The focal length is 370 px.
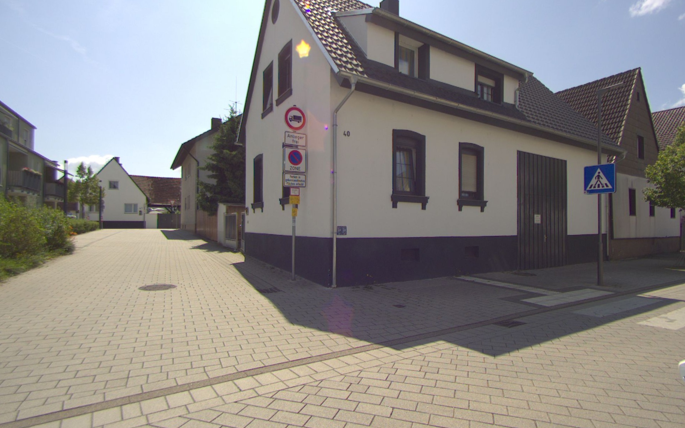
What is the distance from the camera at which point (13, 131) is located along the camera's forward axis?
27.7 metres

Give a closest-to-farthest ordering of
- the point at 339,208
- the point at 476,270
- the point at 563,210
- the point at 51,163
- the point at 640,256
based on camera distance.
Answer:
the point at 339,208
the point at 476,270
the point at 563,210
the point at 640,256
the point at 51,163

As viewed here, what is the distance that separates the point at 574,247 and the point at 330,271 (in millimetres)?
11778

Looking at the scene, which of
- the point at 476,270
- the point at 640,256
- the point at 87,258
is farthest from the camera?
the point at 640,256

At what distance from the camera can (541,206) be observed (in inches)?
546

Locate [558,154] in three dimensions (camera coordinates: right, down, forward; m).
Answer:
(8.44, -2.25, 14.57)

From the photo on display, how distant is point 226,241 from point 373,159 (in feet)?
36.4

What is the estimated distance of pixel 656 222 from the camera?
21.1m

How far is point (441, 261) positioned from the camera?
34.9ft

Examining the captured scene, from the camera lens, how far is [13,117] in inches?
971

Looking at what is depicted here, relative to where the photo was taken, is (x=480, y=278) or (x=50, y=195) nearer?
(x=480, y=278)

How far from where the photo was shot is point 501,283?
960 centimetres

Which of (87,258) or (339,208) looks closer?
(339,208)

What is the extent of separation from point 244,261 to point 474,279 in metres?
7.32

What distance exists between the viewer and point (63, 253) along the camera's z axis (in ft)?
45.2

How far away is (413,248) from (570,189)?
898cm

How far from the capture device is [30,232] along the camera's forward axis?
10863 millimetres

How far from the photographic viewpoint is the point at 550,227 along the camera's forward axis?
14051 millimetres

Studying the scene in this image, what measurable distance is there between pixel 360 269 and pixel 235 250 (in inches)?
356

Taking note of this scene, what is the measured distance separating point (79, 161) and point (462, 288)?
3914 centimetres

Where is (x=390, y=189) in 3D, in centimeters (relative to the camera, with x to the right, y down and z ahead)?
(124, -60, 953)

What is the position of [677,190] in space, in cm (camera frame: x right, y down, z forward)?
(1333, -91, 1492)

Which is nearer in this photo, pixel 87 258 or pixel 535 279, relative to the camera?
pixel 535 279
